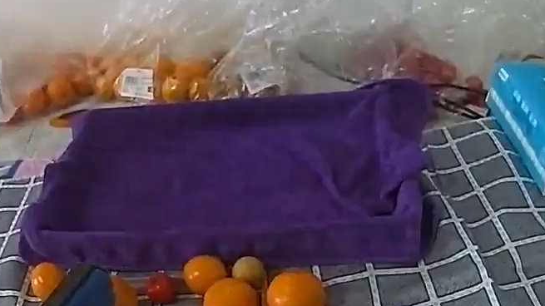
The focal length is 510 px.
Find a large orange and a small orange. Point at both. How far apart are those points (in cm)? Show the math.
Large orange: pixel (295, 298), depth ~ 33.6 cm
Small orange: pixel (230, 302), depth ~ 34.0 cm
Offset in the image plane ~ 4.7 cm
Depth offset = 34.0 - 33.6 = 0.4 cm
Distance = sqrt(offset in the image plane**2 + depth offset**2) = sqrt(4.7**2 + 0.4**2) = 4.7 cm
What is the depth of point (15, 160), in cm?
51.9
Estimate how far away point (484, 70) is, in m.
0.641
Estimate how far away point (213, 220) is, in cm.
44.1
